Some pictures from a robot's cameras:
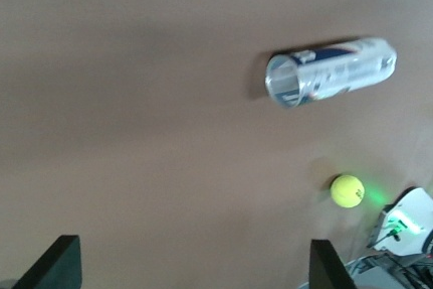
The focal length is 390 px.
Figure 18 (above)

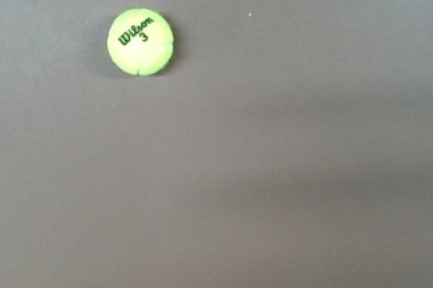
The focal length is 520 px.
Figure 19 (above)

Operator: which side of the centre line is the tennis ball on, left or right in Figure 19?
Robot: left
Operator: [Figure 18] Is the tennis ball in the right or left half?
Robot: right
